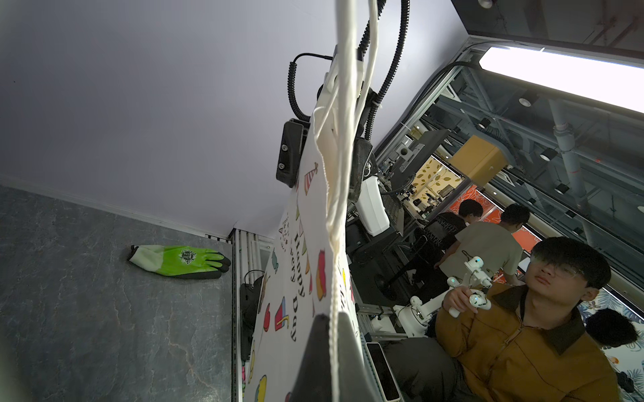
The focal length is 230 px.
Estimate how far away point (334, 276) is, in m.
0.087
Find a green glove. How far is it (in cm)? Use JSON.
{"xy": [177, 261], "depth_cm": 58.4}
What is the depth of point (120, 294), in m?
0.474
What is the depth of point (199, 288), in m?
0.590
